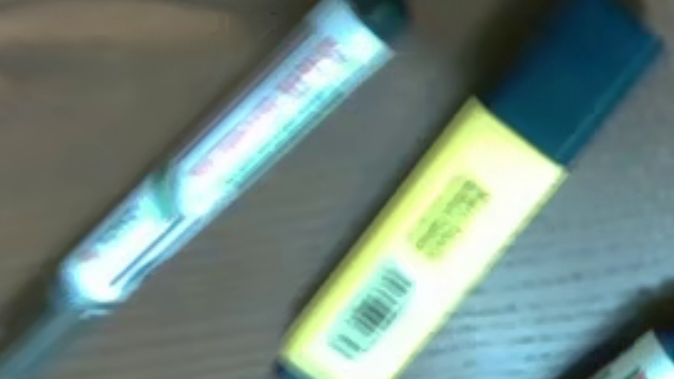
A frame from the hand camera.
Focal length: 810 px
From the lens, the spot at pixel (583, 251) is about 0.182 m away.
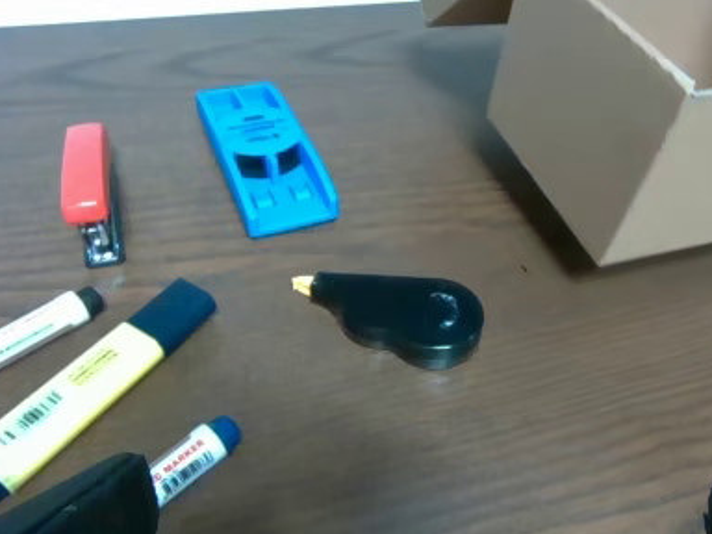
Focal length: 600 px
From the lens, the spot at pixel (705, 38) is about 0.365 m away.
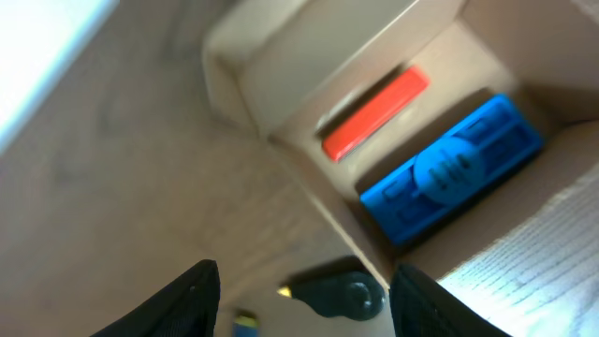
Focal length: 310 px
From the lens, the spot at pixel (220, 23) is about 0.308 m away.
